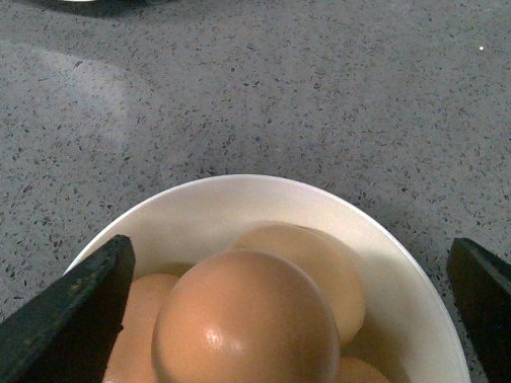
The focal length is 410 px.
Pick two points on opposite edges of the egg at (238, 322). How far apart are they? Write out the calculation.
Actual size ≈ 3.8 cm
Opposite edges: (156, 322), (335, 322)
Size in the image = 335 - 156 = 179 px
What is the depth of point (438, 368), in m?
0.111
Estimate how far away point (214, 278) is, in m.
0.080
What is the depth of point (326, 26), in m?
0.272
